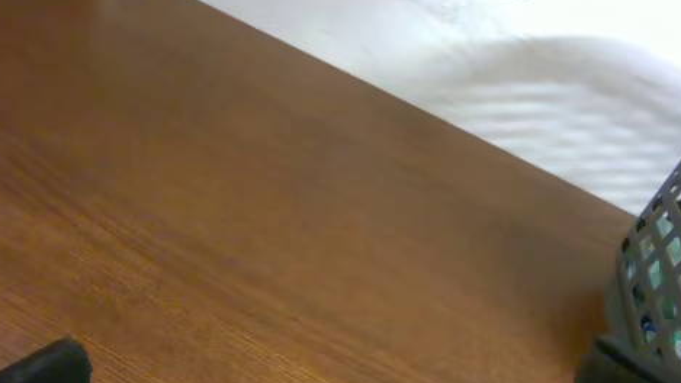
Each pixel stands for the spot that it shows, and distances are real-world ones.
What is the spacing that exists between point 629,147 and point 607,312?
0.791ft

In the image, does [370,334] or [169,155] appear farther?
[169,155]

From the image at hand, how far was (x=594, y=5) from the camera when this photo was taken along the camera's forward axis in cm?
50.0

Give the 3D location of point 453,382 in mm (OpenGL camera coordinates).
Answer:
(73, -123, -300)

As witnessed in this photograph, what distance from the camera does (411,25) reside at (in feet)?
1.89

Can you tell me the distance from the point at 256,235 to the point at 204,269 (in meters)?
0.05

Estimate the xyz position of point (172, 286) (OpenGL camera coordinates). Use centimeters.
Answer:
(-10.2, -5.8, -28.6)

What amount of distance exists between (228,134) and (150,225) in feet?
0.46

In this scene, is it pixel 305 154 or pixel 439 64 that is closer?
pixel 305 154

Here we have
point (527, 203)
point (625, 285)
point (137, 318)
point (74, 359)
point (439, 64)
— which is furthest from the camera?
point (439, 64)

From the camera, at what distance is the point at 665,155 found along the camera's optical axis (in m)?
0.55

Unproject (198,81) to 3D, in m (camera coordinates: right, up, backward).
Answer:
(-0.144, 0.111, -0.482)

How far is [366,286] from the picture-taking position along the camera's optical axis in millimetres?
340

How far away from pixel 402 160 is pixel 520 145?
195 millimetres

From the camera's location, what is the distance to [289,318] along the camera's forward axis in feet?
0.97

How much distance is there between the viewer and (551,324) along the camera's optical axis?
37.5 centimetres

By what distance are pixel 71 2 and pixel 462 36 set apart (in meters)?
0.44

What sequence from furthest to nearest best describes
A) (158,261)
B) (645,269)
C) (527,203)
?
(527,203), (645,269), (158,261)

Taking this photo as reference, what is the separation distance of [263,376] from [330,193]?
185 millimetres

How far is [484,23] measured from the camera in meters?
0.55

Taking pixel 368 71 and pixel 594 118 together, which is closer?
pixel 594 118

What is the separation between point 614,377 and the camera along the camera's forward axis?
7.2cm

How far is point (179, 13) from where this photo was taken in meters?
0.60
